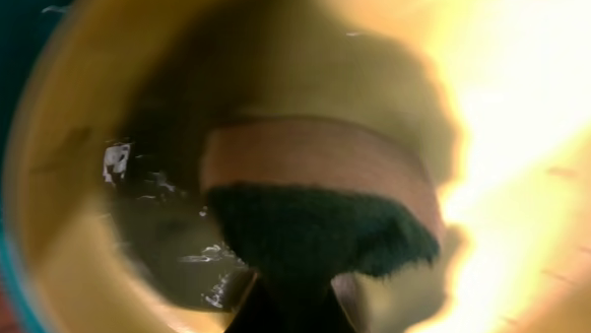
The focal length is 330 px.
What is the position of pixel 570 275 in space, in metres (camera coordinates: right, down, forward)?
(0.094, 0.037, 0.113)

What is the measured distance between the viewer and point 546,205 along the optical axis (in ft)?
0.321

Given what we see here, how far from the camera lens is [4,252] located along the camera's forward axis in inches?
3.45

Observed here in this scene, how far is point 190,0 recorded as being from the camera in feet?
0.216

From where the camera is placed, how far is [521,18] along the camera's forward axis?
0.071 m

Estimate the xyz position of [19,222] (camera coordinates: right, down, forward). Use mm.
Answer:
(-69, 14, 81)

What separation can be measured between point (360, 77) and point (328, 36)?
0.012 meters

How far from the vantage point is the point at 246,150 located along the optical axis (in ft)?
0.261

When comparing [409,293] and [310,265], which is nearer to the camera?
[310,265]

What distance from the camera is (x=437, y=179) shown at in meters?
0.092

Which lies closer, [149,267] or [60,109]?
[60,109]

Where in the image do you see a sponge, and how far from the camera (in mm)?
(319, 214), 78 mm

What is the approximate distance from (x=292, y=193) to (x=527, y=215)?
0.074 metres

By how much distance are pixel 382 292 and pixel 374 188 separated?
5.1 cm

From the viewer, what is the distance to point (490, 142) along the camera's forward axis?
0.283ft

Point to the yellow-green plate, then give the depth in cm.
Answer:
[533,102], 8.1 cm

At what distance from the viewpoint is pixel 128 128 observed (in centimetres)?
7.7

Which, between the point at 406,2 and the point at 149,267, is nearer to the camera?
the point at 406,2
